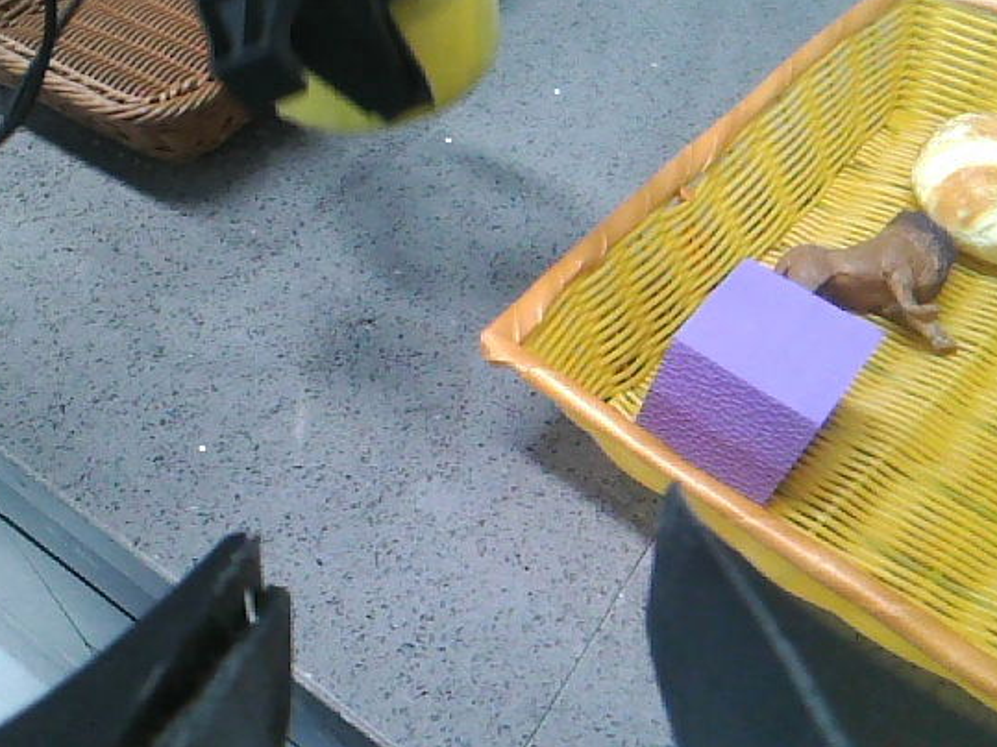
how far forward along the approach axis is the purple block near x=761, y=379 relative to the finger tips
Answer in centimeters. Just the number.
20.3
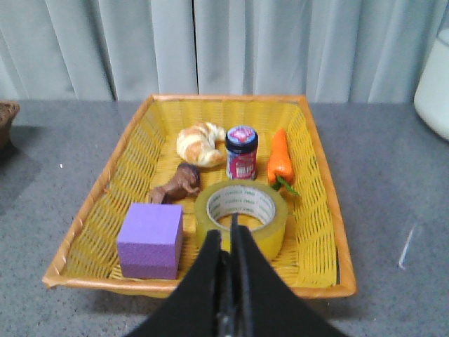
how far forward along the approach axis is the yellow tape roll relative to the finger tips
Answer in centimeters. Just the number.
31.6
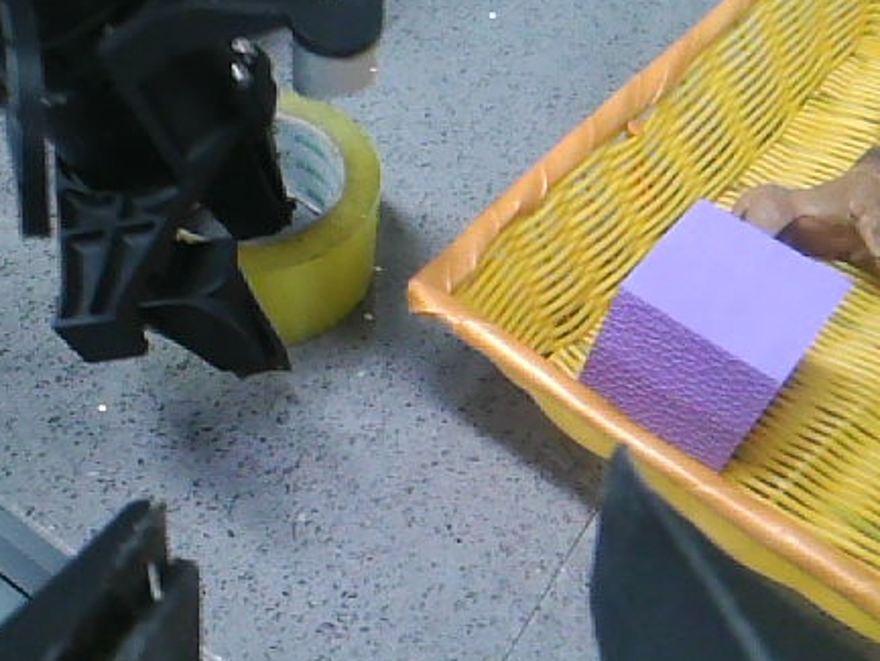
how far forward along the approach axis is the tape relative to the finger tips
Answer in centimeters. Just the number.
27.5
